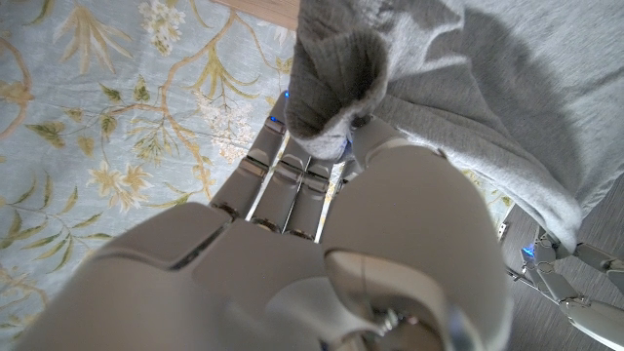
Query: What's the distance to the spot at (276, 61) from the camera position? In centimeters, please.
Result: 49.1
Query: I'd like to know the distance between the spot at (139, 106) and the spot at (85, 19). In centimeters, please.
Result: 14.4
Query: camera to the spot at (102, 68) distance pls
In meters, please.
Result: 0.403
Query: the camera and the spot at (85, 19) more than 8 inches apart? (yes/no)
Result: Yes.
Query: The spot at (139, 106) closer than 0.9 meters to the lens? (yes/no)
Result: Yes.
